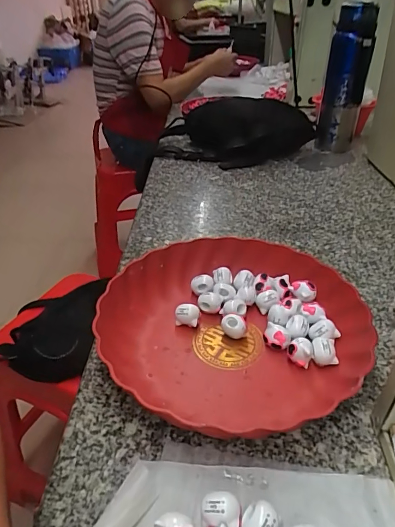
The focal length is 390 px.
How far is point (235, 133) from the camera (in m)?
0.793
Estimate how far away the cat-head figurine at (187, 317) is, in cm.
39.7
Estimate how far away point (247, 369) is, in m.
0.360
